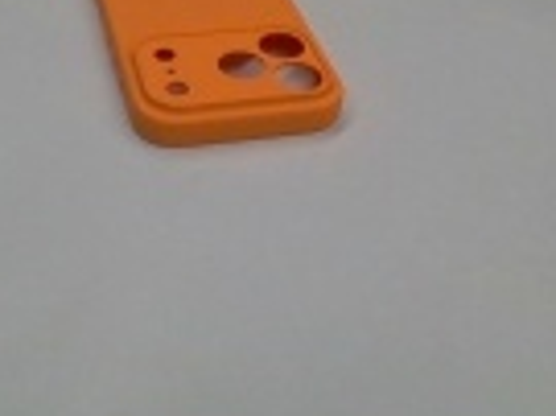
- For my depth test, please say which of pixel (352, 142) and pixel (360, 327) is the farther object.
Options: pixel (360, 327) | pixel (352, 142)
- pixel (352, 142)
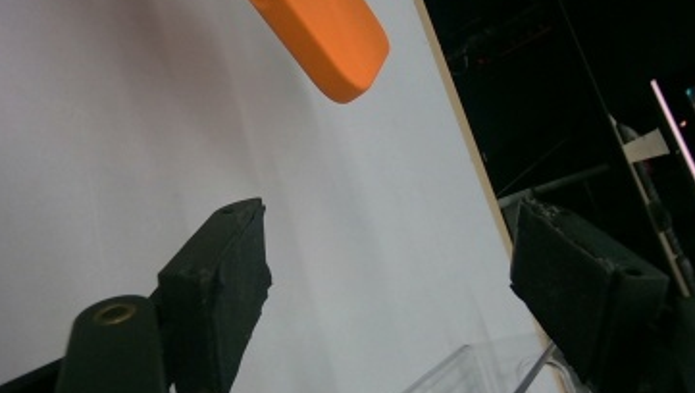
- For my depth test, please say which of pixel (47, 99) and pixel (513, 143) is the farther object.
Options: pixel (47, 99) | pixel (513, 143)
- pixel (513, 143)
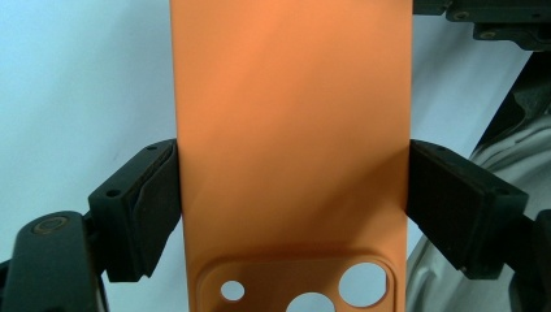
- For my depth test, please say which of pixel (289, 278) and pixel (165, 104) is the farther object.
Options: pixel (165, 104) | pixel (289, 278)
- pixel (165, 104)
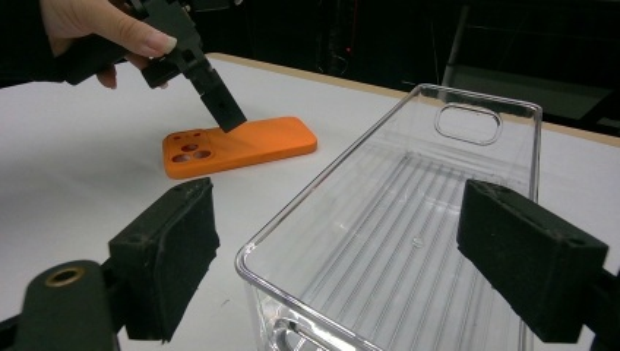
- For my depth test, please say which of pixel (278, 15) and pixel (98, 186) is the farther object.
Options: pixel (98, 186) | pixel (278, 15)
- pixel (278, 15)
